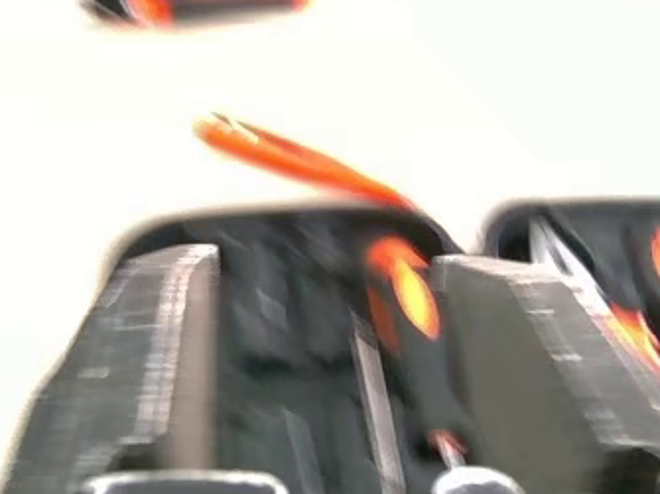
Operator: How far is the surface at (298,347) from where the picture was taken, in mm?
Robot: 274 mm, roughly.
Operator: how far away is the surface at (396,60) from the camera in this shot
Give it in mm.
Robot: The surface at (396,60) sits about 424 mm away.
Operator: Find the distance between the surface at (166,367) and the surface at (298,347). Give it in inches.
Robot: ~8.0 in
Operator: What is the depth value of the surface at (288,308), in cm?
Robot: Close to 28.5 cm.
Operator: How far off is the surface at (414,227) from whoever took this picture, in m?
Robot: The surface at (414,227) sits about 0.315 m away.
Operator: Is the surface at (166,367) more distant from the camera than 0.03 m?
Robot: Yes
